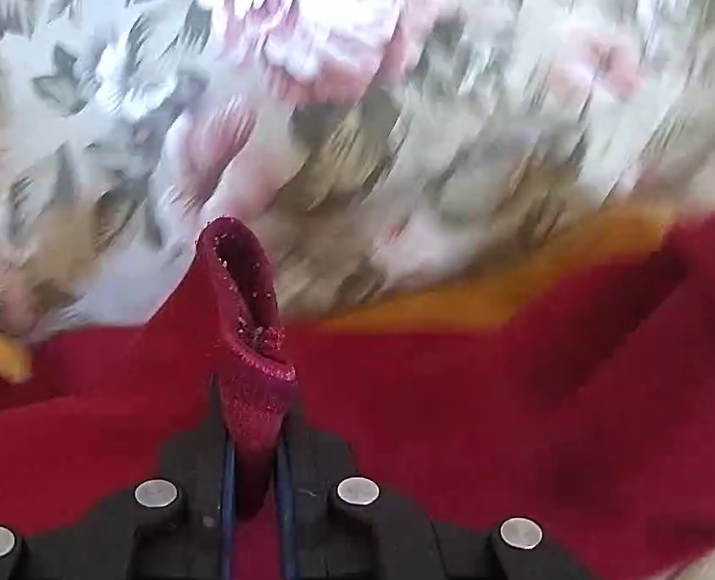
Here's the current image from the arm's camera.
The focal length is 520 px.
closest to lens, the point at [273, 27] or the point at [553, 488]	point at [553, 488]
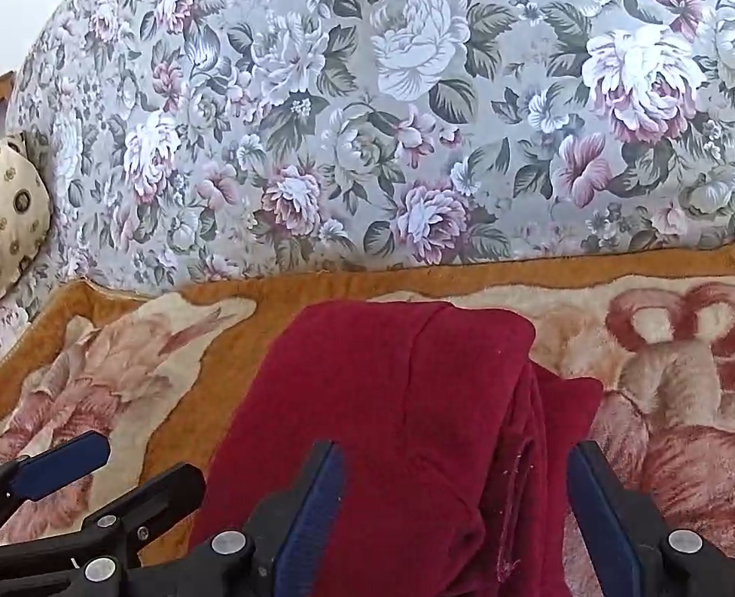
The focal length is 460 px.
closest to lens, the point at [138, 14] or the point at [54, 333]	point at [138, 14]
